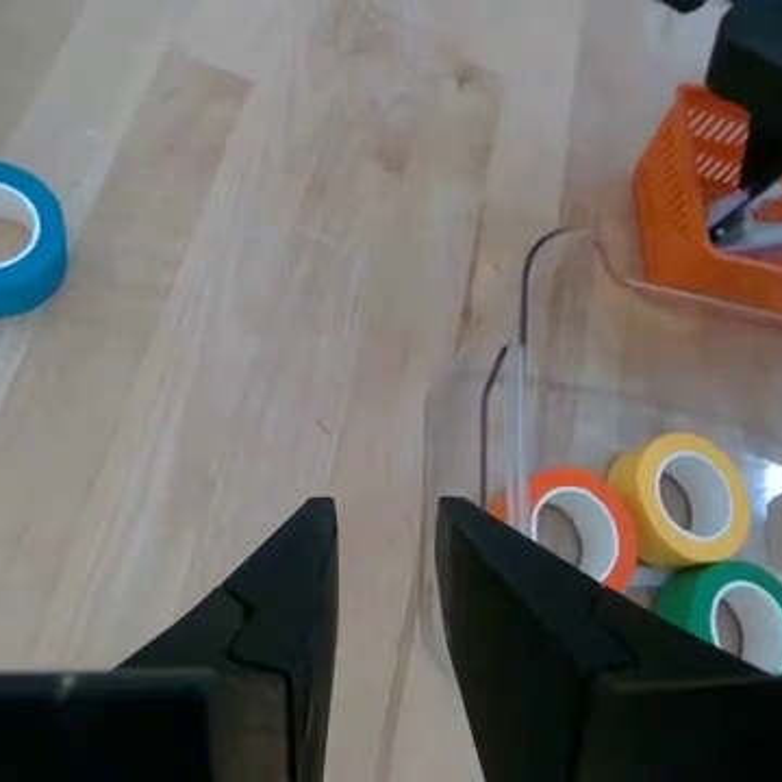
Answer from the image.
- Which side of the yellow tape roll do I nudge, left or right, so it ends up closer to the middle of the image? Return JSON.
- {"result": "right"}
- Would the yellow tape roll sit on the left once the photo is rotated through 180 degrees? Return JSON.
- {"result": "yes"}
